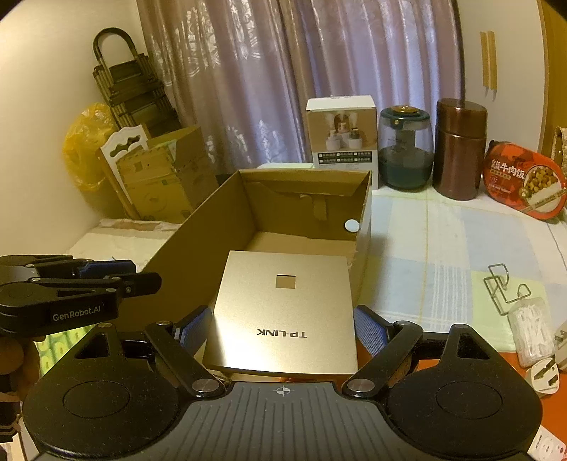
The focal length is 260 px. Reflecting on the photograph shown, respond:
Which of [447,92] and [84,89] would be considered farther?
[84,89]

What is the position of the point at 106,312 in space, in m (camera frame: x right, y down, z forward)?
(-0.109, 0.042, 0.136)

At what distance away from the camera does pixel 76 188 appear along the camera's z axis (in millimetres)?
1205

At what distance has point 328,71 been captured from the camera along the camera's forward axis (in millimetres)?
1139

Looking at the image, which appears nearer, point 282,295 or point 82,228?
point 282,295

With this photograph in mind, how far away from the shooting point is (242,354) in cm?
12.3

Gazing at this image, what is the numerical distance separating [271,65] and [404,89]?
724mm

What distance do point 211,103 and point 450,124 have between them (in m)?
1.523

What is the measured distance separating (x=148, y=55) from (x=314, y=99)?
1744 millimetres

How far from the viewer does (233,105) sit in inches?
58.15

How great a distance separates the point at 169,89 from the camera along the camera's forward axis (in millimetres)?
1543

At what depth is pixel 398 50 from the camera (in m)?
0.929

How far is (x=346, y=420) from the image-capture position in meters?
0.046

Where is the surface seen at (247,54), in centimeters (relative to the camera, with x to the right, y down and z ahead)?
(-19.7, -108.5, 121.4)

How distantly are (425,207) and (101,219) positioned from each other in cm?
170.0

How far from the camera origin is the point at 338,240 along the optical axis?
437 mm

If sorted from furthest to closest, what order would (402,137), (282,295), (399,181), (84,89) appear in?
(84,89) > (399,181) > (402,137) > (282,295)

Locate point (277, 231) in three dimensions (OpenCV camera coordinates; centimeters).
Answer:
(-0.8, -2.6, 47.8)

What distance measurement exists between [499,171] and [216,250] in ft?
1.887

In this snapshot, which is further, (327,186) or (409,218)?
(409,218)

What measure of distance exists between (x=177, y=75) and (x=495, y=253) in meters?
1.933

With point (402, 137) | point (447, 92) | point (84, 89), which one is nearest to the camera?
point (402, 137)

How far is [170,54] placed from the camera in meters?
1.336
